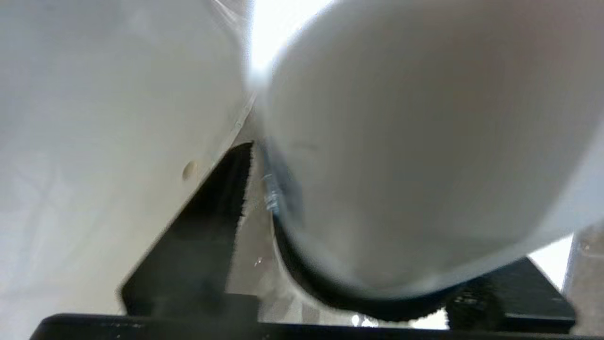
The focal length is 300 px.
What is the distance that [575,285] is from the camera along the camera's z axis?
25.5cm

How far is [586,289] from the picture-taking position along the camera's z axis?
24.7 cm

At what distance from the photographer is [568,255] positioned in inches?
10.65
